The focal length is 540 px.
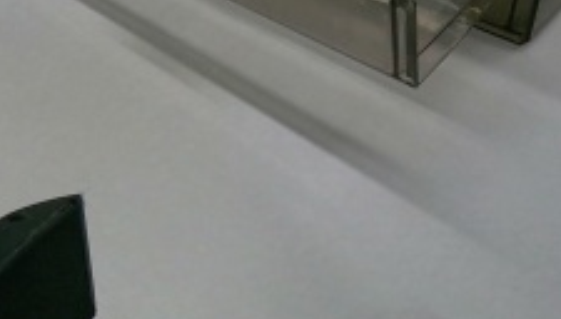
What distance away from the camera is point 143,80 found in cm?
22.3

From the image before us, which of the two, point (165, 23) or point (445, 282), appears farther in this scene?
point (165, 23)

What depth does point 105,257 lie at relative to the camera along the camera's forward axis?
0.170m

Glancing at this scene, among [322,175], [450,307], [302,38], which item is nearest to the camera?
[450,307]

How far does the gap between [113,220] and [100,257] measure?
14 mm

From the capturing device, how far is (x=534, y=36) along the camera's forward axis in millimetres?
203

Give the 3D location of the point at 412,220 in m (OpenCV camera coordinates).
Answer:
(0.040, 0.018, 0.161)

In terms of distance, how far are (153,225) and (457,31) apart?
0.112 metres

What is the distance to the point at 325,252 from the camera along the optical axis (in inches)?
6.26

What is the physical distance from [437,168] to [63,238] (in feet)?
0.401

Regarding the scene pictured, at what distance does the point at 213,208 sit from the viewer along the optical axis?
17.6cm

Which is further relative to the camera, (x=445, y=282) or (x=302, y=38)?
(x=302, y=38)

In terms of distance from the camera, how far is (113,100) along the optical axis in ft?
0.713

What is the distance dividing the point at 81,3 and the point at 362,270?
0.196m

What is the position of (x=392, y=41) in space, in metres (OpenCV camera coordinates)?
(0.030, -0.032, 0.145)

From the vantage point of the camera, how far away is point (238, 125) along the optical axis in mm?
198

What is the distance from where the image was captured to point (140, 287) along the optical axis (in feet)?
0.530

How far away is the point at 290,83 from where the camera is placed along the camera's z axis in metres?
0.208

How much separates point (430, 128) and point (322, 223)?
5.1 centimetres

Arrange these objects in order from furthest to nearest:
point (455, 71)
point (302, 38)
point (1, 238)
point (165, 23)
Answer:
point (165, 23) > point (302, 38) > point (455, 71) > point (1, 238)

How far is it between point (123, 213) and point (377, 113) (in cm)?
9.3

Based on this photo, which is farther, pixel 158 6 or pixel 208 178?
pixel 158 6

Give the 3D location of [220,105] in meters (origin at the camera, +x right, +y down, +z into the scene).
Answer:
(-0.022, -0.020, 0.206)
